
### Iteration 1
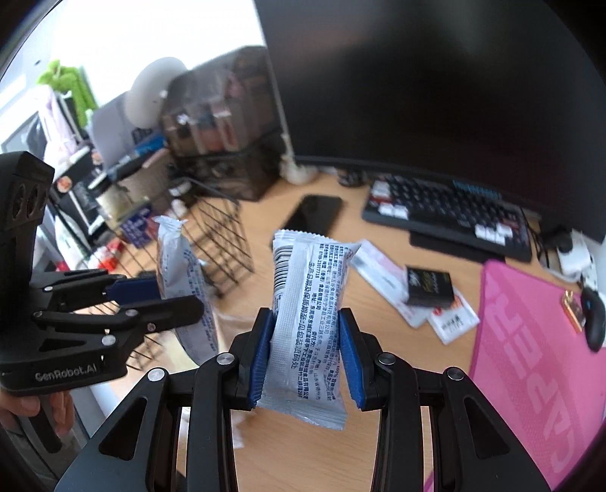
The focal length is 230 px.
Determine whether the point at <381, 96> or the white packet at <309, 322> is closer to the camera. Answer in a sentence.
The nearer one is the white packet at <309, 322>.
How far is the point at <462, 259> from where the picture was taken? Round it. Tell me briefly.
Maybe 29 cm.

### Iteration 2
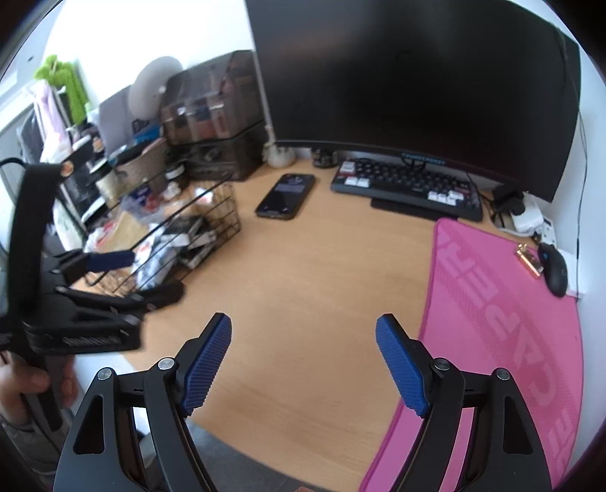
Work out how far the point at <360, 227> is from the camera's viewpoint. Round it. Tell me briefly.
38 cm.
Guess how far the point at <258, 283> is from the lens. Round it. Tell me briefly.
33 cm or so.
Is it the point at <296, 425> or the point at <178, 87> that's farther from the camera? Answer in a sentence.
The point at <178, 87> is further away.
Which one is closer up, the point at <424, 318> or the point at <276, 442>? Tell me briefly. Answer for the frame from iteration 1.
Should be the point at <276, 442>.
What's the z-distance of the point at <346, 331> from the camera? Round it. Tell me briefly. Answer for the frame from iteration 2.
Depth: 26 cm.
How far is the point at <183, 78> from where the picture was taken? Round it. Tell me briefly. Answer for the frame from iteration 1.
Close to 37 cm.
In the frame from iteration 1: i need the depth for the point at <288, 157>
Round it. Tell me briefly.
Roughly 46 cm.
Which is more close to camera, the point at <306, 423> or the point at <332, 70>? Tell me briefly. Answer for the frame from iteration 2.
Should be the point at <306, 423>.
